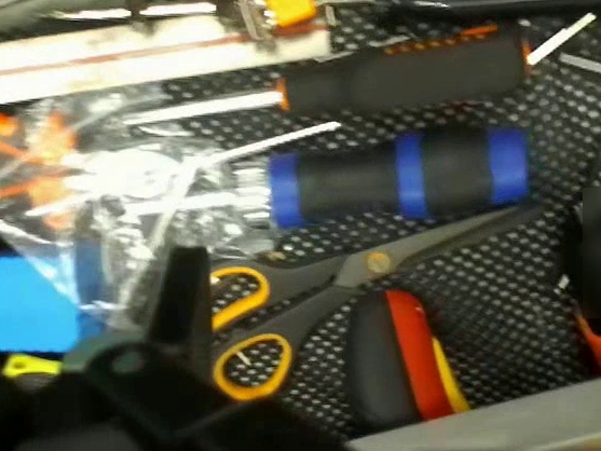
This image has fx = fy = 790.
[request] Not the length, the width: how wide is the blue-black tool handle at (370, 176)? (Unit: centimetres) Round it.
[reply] 4 cm.
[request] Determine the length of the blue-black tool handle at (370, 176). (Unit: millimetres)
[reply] 124 mm.
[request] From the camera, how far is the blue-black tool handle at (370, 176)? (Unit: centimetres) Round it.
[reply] 37 cm.
